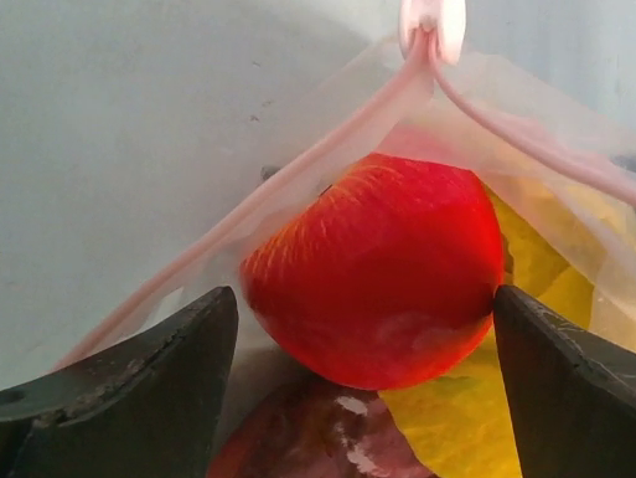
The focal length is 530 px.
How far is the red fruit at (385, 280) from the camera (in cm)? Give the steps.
Real size ~ 6.7 cm
Edges: (296, 358), (485, 195)
Size in the image = sqrt((485 - 296)**2 + (358 - 195)**2) = 250 px
Depth = focal length * real size / size in the image = 530 * 6.7 / 250 = 14.2 cm
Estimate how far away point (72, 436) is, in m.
0.07
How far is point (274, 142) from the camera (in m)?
0.19
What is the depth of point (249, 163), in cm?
18.1
